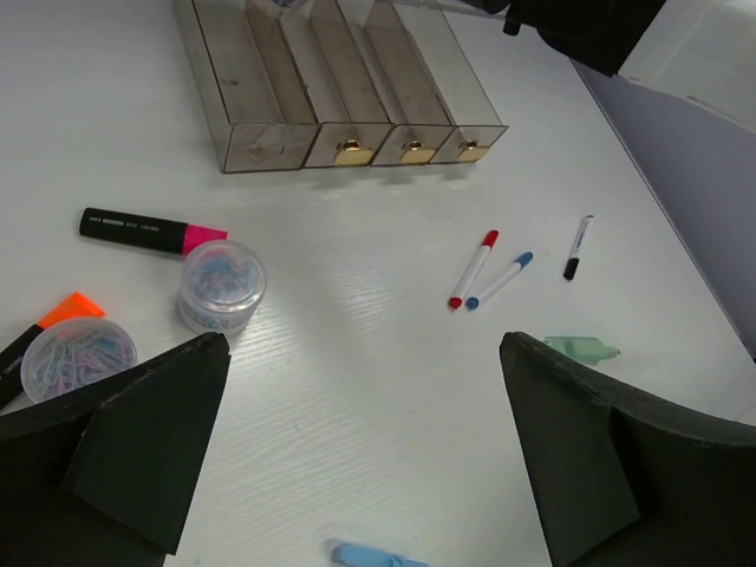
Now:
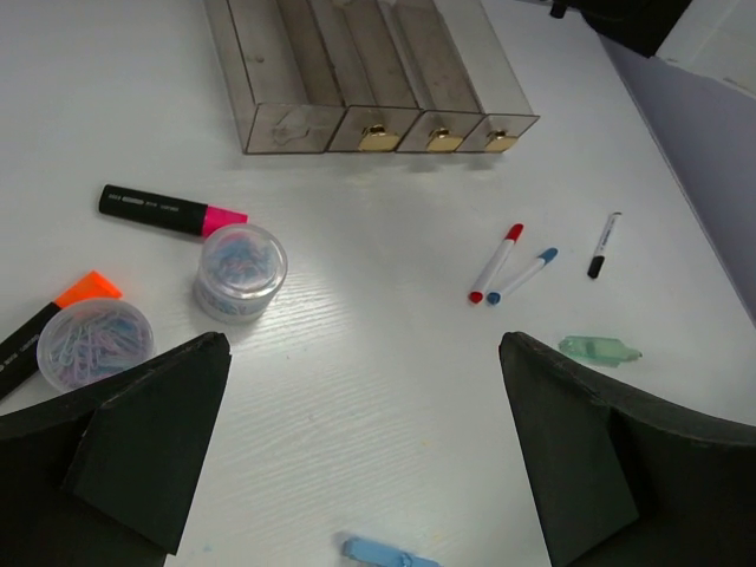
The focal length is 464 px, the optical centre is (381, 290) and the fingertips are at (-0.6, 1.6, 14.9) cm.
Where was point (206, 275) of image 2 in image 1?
[187, 292]
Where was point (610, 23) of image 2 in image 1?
[570, 42]
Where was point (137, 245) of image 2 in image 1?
[119, 265]
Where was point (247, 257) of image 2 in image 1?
[227, 273]
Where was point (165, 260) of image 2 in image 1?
[147, 279]
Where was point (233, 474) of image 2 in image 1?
[221, 486]
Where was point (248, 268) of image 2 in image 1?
[229, 283]
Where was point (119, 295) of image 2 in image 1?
[102, 315]
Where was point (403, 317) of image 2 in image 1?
[384, 325]
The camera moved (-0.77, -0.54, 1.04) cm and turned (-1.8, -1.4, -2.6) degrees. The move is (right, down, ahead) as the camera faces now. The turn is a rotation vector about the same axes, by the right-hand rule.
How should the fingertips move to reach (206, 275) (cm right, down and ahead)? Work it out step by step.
Same point in image 1: (187, 292)
Lens distortion: small
With the camera's turn undone = (187, 292) rotated by (1.8, 1.4, 2.6) degrees = (201, 269)
Disparity in y = 269 - 275 = -6 px, too small to triangulate
Estimated depth: about 30.6 cm
Right of the camera = (x - centre x) * depth / focal length = (206 - 381) * 30.6 / 464 = -11.5 cm
Down from the camera = (y - centre y) * depth / focal length = (275 - 290) * 30.6 / 464 = -1.0 cm
From the fingertips = (right, down, depth) - fingertips = (-11.5, -1.0, 30.6) - (-0.6, 1.6, 14.9) = (-10.9, -2.6, 15.7) cm
Between the fingers? no
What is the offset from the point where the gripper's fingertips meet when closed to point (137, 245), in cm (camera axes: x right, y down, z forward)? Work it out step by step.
Same point in image 1: (119, 265)
Lens distortion: small
With the camera's turn undone = (119, 265) rotated by (1.8, 1.4, 2.6) degrees = (135, 239)
Disparity in y = 239 - 245 = -6 px, too small to triangulate
Estimated depth: about 34.2 cm
Right of the camera: about -18.2 cm
Down from the camera: about -3.4 cm
From the fingertips = (right, down, depth) - fingertips = (-18.2, -3.4, 34.2) - (-0.6, 1.6, 14.9) = (-17.6, -5.0, 19.3) cm
Between the fingers? no
